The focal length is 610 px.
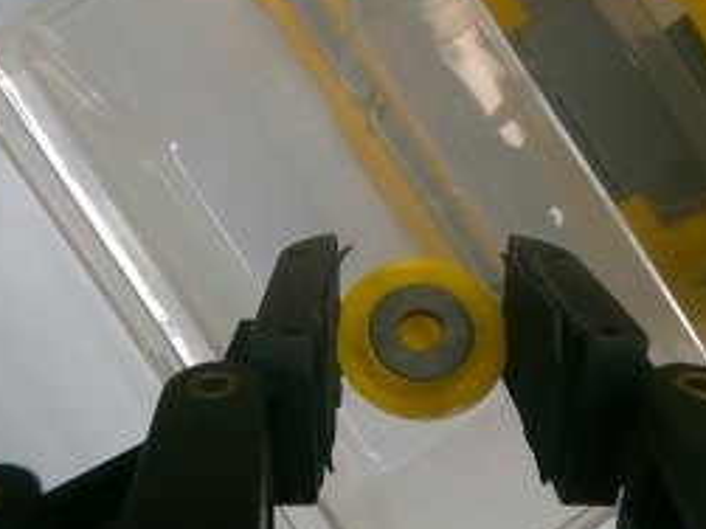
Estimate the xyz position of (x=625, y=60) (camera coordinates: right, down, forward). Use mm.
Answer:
(88, -66, 194)

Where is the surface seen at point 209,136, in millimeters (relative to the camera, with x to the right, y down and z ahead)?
(-89, -80, 387)

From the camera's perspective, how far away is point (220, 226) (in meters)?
0.385

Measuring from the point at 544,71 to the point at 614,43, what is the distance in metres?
0.024

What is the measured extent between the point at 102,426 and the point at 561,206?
345mm

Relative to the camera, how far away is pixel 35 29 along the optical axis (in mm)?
99

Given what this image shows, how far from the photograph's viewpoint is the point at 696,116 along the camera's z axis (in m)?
0.192

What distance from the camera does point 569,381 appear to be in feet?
0.251

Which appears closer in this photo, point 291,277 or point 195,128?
point 291,277

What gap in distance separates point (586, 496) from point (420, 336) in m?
0.033

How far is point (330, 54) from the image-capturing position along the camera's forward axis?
357 millimetres

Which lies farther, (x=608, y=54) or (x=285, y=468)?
(x=608, y=54)

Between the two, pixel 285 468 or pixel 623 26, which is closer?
pixel 285 468

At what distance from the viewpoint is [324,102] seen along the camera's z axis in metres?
0.395

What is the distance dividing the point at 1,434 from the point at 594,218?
380 mm

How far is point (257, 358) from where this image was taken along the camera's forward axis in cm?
7.6

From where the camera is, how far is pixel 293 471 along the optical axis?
0.079 meters
